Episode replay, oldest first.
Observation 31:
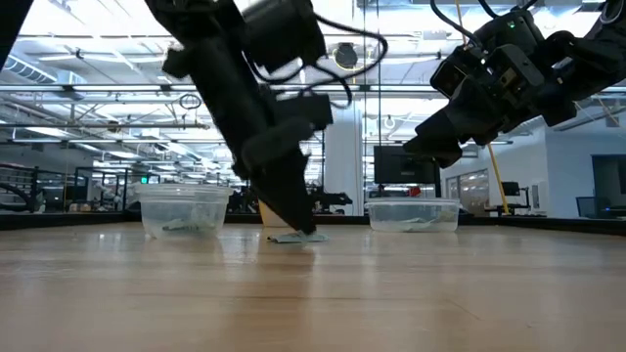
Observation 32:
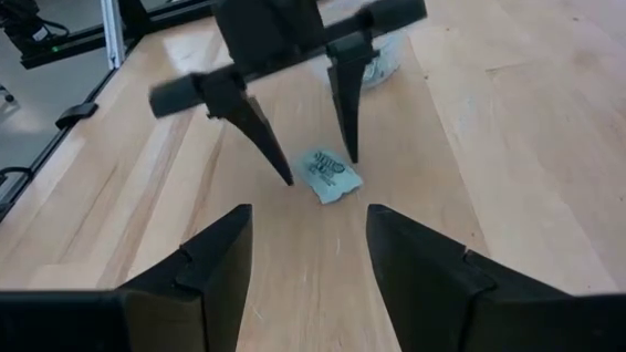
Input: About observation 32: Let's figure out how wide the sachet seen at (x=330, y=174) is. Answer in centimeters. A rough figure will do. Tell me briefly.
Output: About 3 cm.
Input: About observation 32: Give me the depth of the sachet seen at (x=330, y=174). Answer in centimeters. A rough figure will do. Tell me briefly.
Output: 27 cm.
